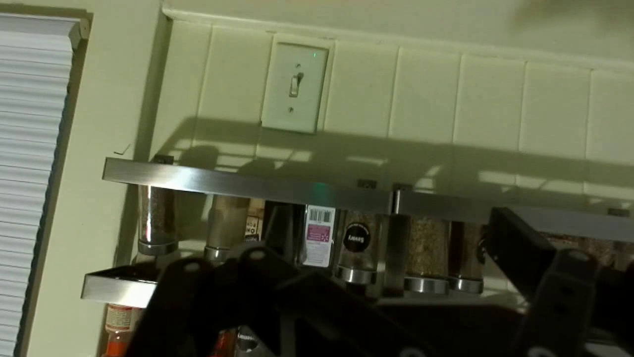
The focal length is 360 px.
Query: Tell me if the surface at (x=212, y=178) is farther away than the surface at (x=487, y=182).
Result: Nope
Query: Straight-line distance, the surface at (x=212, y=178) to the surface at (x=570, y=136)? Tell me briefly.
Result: They're about 434 mm apart.
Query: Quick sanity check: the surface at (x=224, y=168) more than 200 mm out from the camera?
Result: Yep
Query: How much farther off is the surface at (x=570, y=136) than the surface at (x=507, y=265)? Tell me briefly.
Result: The surface at (x=570, y=136) sits 311 mm further back.
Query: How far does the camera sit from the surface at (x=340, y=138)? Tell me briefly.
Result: 459 mm from the camera.
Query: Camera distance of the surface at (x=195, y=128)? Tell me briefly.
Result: 465 mm, roughly.
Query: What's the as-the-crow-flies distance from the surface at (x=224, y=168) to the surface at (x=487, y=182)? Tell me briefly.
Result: Somewhere around 330 mm.
